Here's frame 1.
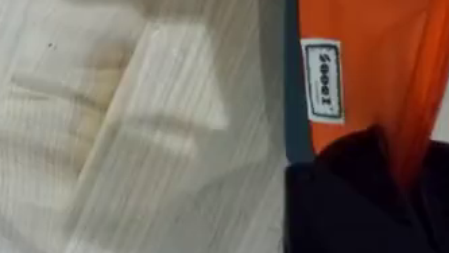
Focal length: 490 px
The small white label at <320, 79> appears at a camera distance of 202 millimeters.
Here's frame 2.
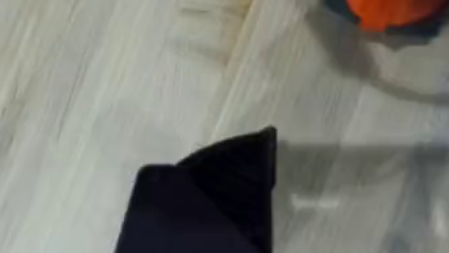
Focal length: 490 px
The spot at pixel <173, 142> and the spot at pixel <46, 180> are 92 millimeters apart.
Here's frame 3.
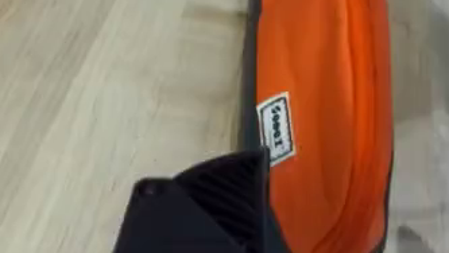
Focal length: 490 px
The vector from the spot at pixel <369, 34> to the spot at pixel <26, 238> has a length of 192 millimeters.
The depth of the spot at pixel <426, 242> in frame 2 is 299 millimeters.
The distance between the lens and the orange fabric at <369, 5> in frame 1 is 183 millimeters.
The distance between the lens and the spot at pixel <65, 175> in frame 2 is 350 millimeters.
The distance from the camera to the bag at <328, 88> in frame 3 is 218 millimeters.
